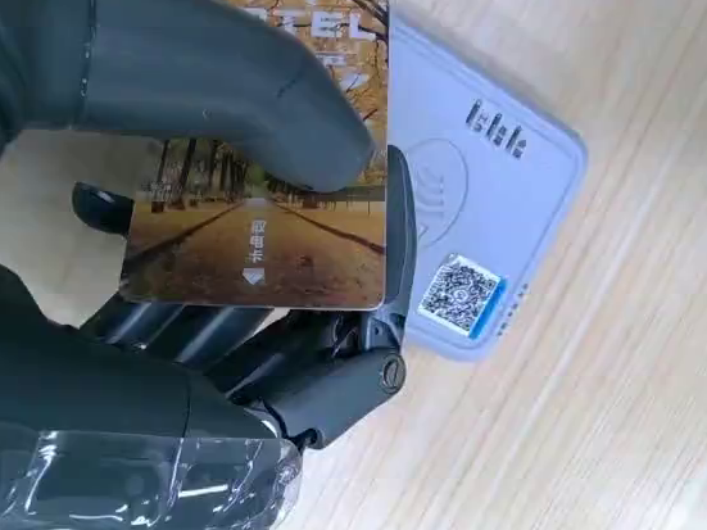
the depth at pixel (581, 55)? Give it in mm.
197
Could you estimate how far pixel (631, 262) is from the camera? Give it in mm.
221
Estimate how far from the lens pixel (454, 71) is. Give it in mm.
158
